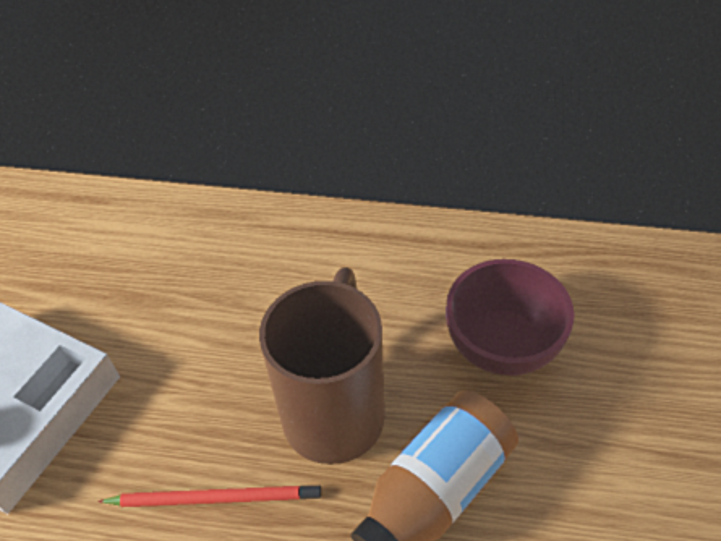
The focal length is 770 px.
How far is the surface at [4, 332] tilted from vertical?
90°.
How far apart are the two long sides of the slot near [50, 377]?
2 centimeters.
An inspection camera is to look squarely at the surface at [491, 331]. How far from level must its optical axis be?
90°.
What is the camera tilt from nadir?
38°.
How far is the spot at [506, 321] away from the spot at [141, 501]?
27 centimeters.
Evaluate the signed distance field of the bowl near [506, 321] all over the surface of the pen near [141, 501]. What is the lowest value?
13 centimeters.
